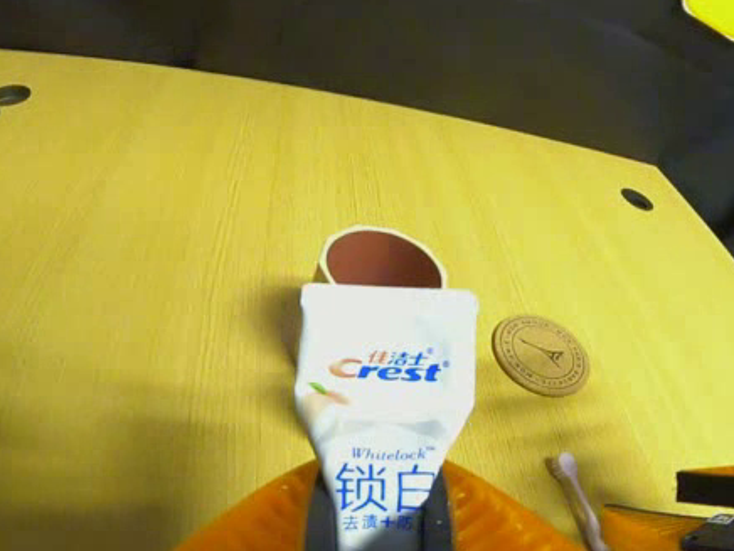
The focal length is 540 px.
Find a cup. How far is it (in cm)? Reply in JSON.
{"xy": [379, 256], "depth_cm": 34.9}
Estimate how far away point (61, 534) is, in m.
0.205
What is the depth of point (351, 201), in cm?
52.5
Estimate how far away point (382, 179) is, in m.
0.573
